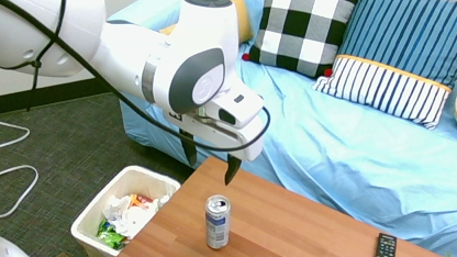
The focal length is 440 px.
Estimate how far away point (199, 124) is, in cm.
76.3
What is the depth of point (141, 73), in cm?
58.5
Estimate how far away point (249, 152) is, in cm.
71.8
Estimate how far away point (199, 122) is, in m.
0.759
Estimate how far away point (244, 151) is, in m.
0.728
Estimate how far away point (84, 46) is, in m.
0.371
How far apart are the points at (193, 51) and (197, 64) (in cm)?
2.0
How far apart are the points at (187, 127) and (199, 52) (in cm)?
23.1
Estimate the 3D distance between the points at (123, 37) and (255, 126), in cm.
24.4
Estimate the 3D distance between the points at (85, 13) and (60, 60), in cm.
4.4
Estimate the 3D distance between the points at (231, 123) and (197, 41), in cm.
15.4
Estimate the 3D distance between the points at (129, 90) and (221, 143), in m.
0.203
